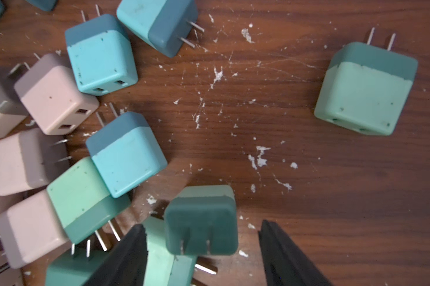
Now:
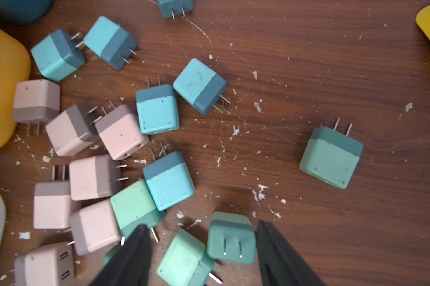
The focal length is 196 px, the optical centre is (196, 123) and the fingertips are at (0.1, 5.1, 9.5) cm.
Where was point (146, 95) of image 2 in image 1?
[78, 34]
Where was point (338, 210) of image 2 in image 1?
[376, 169]
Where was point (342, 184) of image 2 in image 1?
[387, 128]
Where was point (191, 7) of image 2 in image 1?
out of view
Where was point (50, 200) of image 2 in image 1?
out of view
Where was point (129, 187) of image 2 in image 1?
[70, 170]
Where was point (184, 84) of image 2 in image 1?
[131, 8]
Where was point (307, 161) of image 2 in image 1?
[326, 101]
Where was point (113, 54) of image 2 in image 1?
out of view
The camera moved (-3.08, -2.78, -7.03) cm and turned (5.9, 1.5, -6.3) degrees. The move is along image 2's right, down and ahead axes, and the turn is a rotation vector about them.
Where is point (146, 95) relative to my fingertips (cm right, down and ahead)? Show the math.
In image 1: (78, 34)
Lens distortion: small
With the camera's turn undone = (78, 34) rotated by (-5.9, -1.5, 6.3) degrees = (85, 44)
Shift in x = 85 − 146 = -61 px
Pixels from centre = 85 − 196 = -111 px
Depth = (focal length × move right − pixels from centre × move ahead) ÷ shift = (196 × (-3.08) − (-111) × (-7.03)) ÷ (-61) = (-603.68 − 780.33) ÷ (-61) = -1384.01 ÷ (-61) = 22.7 cm
Right of the camera ≈ -5.9 cm
Down from the camera ≈ -3.1 cm
Offset = (right, down, depth) − fingertips = (-5.9, -3.1, 22.7) − (0.1, 5.1, 9.5) = (-6.0, -8.2, 13.2) cm
Between the fingers? no
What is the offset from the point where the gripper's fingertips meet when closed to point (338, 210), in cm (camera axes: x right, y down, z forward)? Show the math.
In image 1: (376, 169)
Lens distortion: small
With the camera's turn undone = (376, 169) rotated by (-5.9, -1.5, 6.3) degrees = (366, 209)
Shift in x = 366 − 338 = 28 px
Pixels from centre = 366 − 196 = 170 px
Depth = (focal length × move right − pixels from centre × move ahead) ÷ shift = (196 × (-3.08) − 170 × (-7.03)) ÷ 28 = (-603.68 − (-1195.1)) ÷ 28 = 591.42 ÷ 28 = 21.1 cm
Right of the camera ≈ 15.2 cm
Down from the camera ≈ 8.7 cm
Offset = (right, down, depth) − fingertips = (15.2, 8.7, 21.1) − (0.1, 5.1, 9.5) = (15.1, 3.6, 11.6) cm
Between the fingers? no
